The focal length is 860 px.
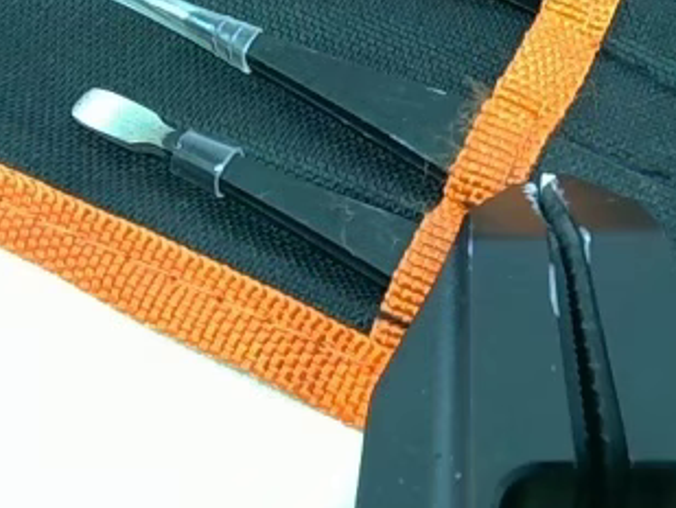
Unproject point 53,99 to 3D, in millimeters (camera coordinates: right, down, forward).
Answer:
(-38, -21, 121)

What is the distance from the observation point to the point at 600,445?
0.062m

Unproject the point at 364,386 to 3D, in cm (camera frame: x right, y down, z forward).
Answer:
(0.3, 1.5, 10.2)

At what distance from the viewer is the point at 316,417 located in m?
0.102

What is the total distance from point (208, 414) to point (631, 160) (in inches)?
2.40

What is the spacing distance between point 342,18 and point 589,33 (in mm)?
36

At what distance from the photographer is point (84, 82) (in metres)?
0.122

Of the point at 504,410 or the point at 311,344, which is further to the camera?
the point at 311,344

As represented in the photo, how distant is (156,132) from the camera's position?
0.117 meters

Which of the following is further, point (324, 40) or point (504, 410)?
point (324, 40)

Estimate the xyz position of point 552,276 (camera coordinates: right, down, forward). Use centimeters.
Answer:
(1.8, 0.2, 7.3)

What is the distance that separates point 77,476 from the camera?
0.335 ft

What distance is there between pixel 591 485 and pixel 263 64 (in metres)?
0.077

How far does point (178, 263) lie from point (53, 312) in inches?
0.61

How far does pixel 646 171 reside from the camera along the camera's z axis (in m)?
0.109

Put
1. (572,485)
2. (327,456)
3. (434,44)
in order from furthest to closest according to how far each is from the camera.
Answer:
1. (434,44)
2. (327,456)
3. (572,485)

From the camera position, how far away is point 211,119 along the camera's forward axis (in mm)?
119

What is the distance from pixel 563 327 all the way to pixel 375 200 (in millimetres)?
47

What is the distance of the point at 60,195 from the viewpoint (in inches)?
4.47

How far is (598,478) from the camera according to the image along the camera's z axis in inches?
2.42

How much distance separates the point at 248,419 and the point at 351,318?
16mm

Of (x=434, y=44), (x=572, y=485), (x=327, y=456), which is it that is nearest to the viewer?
(x=572, y=485)
